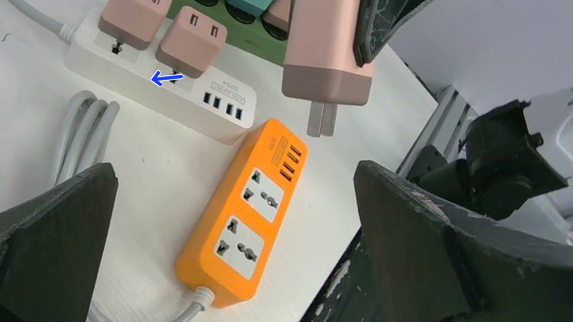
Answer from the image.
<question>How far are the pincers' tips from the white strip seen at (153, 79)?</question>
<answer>19.2 cm.</answer>
